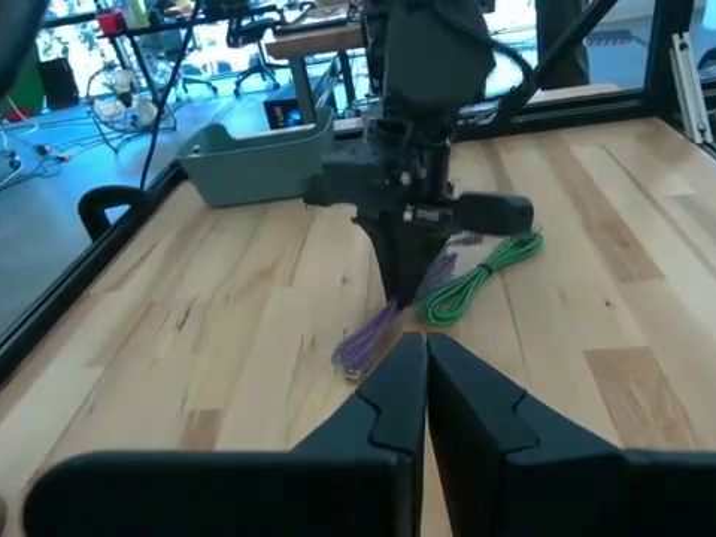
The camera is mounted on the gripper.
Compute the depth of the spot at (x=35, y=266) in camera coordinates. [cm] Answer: About 278.7 cm
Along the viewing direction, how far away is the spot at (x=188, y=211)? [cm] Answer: About 70.1 cm
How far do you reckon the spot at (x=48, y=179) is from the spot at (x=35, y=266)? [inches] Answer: About 64.5 in
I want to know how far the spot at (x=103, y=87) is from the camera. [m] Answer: About 4.563 m
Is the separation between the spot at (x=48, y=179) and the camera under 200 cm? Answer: No
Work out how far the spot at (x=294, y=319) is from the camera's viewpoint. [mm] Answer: About 449 mm
